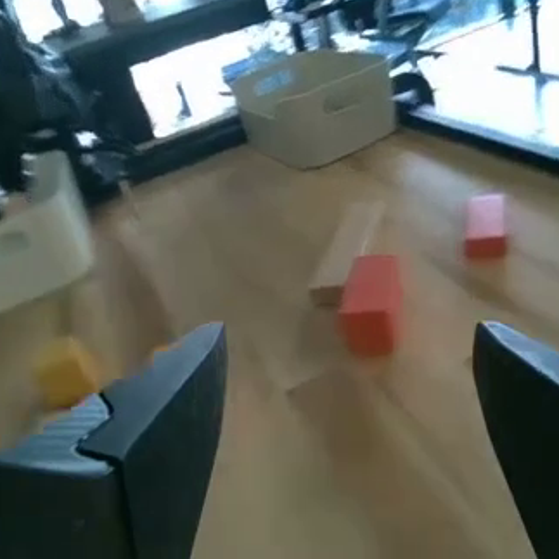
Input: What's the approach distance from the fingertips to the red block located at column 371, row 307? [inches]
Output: 7.7 inches
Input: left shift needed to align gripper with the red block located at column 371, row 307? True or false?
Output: false
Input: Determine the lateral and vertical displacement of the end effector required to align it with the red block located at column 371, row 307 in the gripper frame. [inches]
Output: right by 1.1 inches / down by 3.5 inches
